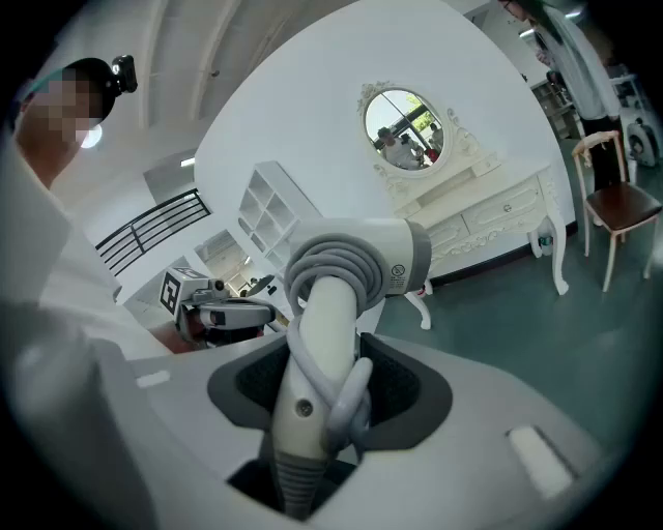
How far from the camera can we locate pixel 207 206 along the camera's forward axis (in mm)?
2768

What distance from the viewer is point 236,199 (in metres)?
2.095

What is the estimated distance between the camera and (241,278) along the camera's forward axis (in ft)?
11.580

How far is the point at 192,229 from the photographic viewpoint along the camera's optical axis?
8.163 feet

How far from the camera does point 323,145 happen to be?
1.101 meters

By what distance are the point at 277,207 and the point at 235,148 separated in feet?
3.613

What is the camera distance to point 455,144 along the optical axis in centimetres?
66.1

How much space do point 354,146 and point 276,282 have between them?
214.9 centimetres

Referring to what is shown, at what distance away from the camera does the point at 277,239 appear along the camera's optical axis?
180.4cm

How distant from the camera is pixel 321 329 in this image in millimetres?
83

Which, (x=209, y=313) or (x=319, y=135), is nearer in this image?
(x=209, y=313)

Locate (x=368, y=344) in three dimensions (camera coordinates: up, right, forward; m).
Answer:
(-0.047, 0.020, 0.083)

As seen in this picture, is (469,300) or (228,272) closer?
(469,300)

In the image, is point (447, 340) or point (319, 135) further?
point (319, 135)

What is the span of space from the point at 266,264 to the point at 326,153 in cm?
213.6

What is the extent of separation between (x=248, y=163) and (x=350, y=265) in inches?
85.50

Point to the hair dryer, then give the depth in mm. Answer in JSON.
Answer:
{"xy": [357, 259], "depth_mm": 110}

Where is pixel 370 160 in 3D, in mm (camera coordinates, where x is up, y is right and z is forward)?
(746, 276, 1014)
